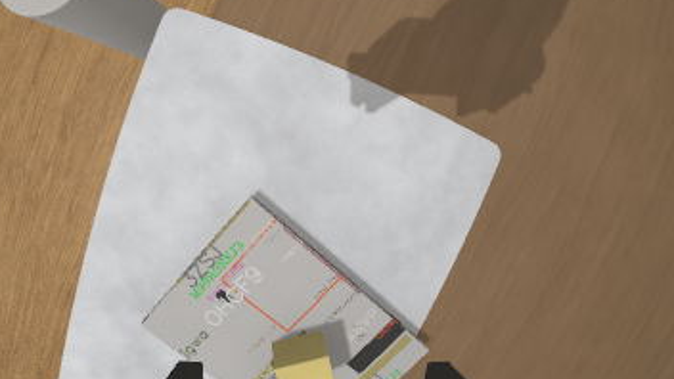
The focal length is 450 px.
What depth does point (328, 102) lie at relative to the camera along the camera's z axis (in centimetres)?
34.7

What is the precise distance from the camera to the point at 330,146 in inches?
13.90

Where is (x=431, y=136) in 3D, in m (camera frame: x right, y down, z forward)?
(0.078, -0.043, 0.366)

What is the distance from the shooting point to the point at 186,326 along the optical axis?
1.131 ft

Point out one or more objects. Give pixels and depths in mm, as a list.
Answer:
- block (303, 370): 323 mm
- book (274, 303): 354 mm

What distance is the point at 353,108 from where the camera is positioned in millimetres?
351

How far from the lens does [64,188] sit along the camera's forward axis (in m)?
1.16

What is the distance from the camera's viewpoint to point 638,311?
0.45 meters

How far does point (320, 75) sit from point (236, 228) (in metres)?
0.13

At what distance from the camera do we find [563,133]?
0.39 meters

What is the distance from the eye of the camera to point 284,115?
342mm

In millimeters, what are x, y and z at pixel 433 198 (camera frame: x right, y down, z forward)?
(81, 7, 376)
